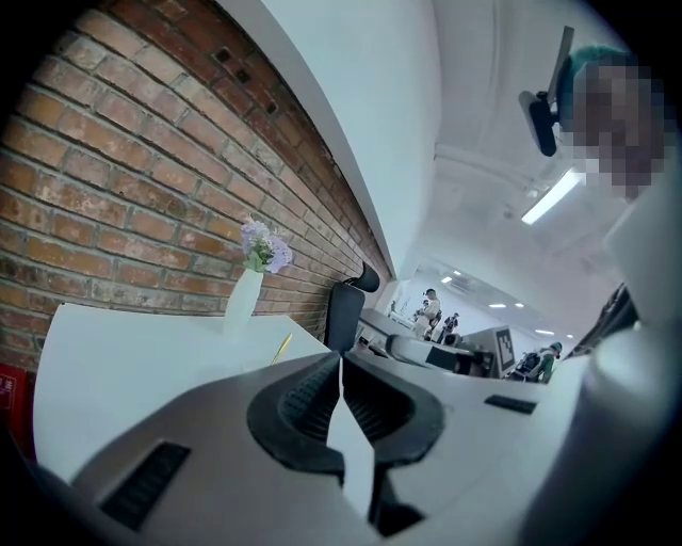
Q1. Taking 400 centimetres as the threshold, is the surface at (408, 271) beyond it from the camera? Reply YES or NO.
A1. NO

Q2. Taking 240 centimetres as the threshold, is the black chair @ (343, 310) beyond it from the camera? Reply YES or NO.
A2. NO

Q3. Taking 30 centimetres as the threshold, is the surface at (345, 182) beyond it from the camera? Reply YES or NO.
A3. YES

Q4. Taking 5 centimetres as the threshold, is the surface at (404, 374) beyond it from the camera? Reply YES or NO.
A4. YES

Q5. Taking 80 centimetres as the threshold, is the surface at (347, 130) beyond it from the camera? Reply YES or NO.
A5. NO

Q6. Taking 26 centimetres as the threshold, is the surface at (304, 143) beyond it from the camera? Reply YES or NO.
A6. YES

